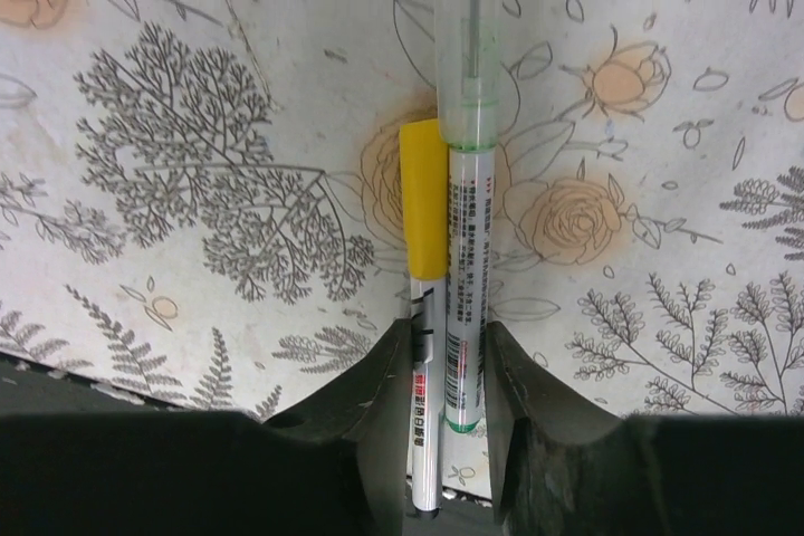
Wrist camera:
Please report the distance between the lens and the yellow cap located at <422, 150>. The depth is 11.6 cm.
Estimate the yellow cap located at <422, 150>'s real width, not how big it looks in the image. Something like 1.1 cm.
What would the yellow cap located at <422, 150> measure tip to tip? around 4.1 cm
